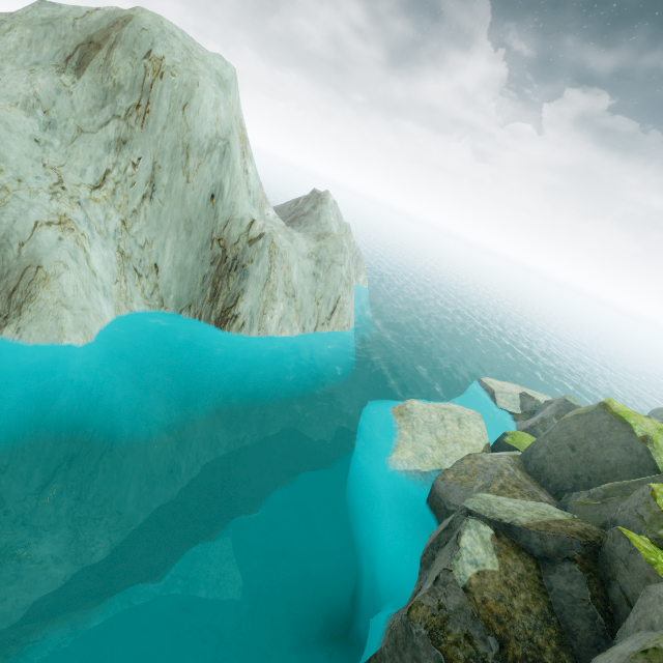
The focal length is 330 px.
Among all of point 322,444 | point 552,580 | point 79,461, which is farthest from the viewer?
point 322,444

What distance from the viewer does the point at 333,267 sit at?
24.7m

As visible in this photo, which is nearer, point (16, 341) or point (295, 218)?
point (16, 341)

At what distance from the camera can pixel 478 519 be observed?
9141mm

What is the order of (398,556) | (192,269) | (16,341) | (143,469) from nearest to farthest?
1. (398,556)
2. (16,341)
3. (143,469)
4. (192,269)

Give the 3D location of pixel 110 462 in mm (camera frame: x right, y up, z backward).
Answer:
(-10842, -6424, -16250)

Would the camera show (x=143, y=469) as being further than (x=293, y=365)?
No

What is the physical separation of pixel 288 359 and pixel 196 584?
13.6m

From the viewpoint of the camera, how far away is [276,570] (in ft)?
43.9

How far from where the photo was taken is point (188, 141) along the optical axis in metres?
17.7

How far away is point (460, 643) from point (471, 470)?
8.10m

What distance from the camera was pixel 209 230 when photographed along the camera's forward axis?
1928 cm

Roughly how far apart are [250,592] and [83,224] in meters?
17.4

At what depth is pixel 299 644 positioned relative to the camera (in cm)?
1165

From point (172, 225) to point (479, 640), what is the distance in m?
20.8

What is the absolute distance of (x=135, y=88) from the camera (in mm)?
16344

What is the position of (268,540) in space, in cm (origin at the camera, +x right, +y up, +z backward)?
(-270, -900, -1429)

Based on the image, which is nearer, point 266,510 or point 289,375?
point 266,510

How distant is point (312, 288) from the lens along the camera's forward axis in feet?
78.0

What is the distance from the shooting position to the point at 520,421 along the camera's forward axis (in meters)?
24.1

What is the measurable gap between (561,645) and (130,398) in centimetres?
1777

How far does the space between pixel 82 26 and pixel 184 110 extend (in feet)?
18.5

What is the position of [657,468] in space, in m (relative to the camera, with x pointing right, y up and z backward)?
(11.66, -4.91, -11.86)
